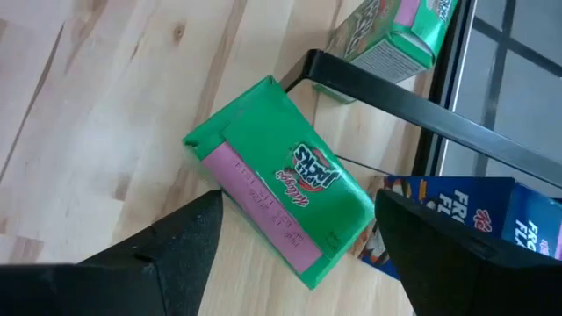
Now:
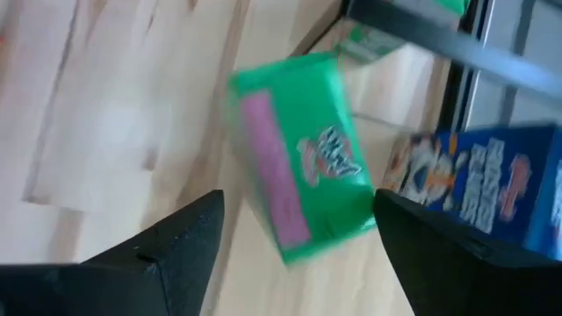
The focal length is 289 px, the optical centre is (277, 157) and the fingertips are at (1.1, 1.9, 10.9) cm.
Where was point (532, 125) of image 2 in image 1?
[494, 177]
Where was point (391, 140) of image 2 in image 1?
[367, 181]
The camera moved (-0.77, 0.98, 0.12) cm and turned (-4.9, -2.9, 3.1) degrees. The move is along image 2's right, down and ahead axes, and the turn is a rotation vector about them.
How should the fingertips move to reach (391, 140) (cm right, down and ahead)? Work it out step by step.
Same point in image 1: (367, 181)
Lens distortion: small
With the camera's turn undone = (367, 181) rotated by (4.9, 2.9, -3.1) degrees = (384, 151)
Parallax in y = 151 - 140 = 11 px
Pixels from centre = 151 - 157 = -6 px
Depth = (focal length × move down - pixels from centre × move ahead) / parallax = (289 × 0.98 - (-6) × 0.12) / 11 = (283.22 - (-0.72)) / 11 = 283.94 / 11 = 25.8 cm
Right of the camera = (x - centre x) × depth / focal length = (391 - 277) × 25.8 / 289 = 10.2 cm
Down from the camera = (y - centre y) × depth / focal length = (140 - 157) × 25.8 / 289 = -1.5 cm
Offset = (right, down, depth) - fingertips = (10.2, -1.5, 25.8) - (1.1, 1.9, 10.9) = (9.1, -3.4, 14.9) cm
Between the fingers? no
